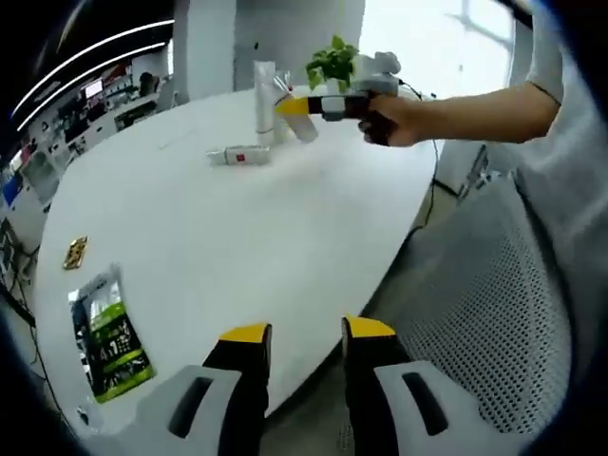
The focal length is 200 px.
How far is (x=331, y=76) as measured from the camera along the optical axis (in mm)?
806

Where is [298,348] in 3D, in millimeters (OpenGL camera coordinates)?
(-8, -106, -155)

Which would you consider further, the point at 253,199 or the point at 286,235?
the point at 253,199

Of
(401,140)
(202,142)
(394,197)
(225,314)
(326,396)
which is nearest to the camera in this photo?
(326,396)

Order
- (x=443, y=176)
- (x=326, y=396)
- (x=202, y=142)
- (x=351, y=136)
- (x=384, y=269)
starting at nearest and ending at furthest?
(x=326, y=396)
(x=384, y=269)
(x=202, y=142)
(x=351, y=136)
(x=443, y=176)

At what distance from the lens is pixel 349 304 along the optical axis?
0.19m

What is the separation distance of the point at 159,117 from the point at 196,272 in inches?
36.07

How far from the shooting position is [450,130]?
217 millimetres

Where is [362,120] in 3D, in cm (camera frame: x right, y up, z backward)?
(8.8, 17.4, -28.4)

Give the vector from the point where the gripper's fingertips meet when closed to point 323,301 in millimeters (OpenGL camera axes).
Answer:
(18, -22, -66)

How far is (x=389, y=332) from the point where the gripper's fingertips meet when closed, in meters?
0.06

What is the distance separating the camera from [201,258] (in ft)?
0.67

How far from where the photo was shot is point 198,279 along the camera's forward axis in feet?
0.61

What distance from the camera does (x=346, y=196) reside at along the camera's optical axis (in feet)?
1.02

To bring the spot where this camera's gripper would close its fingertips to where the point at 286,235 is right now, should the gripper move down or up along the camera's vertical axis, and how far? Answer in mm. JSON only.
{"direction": "up", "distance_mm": 42}

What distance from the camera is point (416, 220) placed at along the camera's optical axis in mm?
303

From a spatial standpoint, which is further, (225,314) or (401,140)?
(401,140)

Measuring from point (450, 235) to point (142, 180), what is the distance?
52.0cm

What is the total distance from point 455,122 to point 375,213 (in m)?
0.20

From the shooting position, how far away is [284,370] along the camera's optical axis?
5.47 inches

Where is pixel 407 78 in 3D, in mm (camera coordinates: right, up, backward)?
(1085, 1639, -1551)

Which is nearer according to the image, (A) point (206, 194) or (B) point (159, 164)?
(A) point (206, 194)

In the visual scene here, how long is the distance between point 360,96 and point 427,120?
4.09 inches

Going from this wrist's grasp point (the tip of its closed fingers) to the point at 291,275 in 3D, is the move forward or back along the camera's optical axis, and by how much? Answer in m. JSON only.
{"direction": "forward", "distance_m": 0.083}

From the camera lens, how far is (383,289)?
21.3cm

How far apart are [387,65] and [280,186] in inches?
9.90

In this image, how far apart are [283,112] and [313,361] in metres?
0.30
